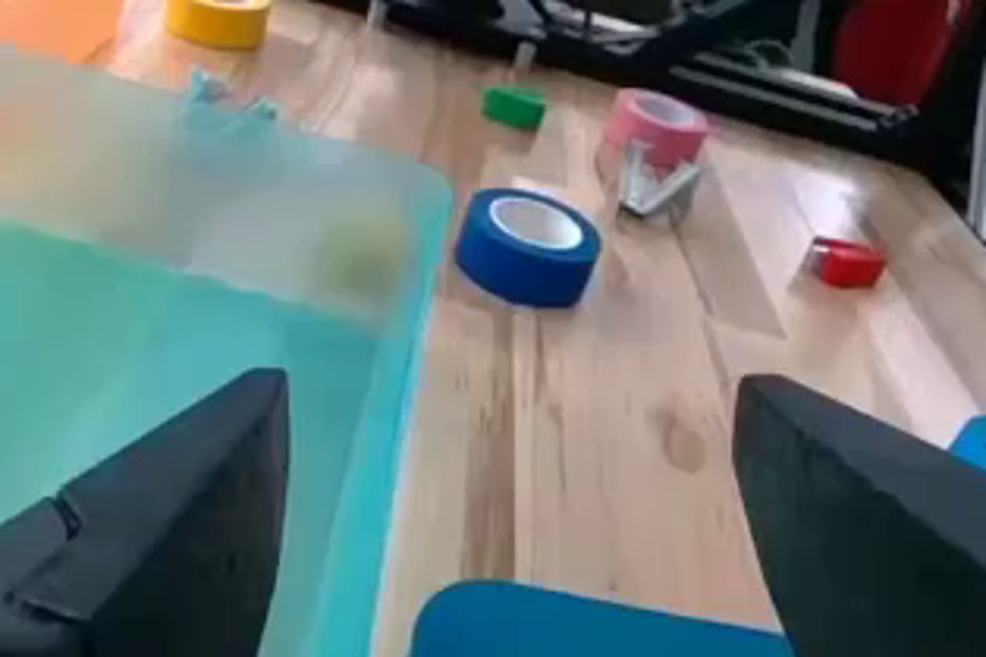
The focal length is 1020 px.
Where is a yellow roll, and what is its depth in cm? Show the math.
Position in the image: (218, 4)
Endpoints: (168, 3), (267, 17)
Span in the image = √((267 - 168)² + (17 - 3)²) = 100 px
Physical span ≈ 5.5 cm
Depth = focal length × physical span / span in the image = 1020 × 5.5 / 100 = 56.1 cm
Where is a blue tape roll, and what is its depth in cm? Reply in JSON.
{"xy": [525, 253], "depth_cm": 41.1}
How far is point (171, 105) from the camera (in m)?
0.352
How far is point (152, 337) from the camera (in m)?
0.335
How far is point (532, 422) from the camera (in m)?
0.349
